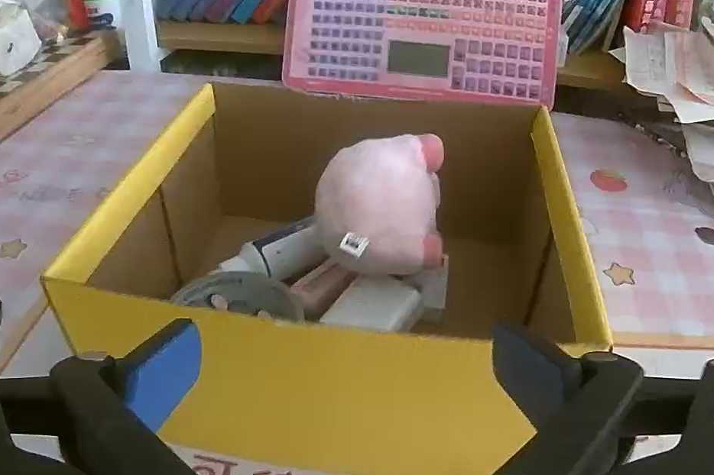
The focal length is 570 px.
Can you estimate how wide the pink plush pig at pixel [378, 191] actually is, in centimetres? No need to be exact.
7 centimetres
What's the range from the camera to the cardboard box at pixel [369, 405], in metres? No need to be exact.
0.23 metres
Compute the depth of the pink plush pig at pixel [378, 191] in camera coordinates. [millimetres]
309 millimetres
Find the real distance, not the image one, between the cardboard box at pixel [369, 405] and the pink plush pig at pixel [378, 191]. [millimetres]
120 millimetres
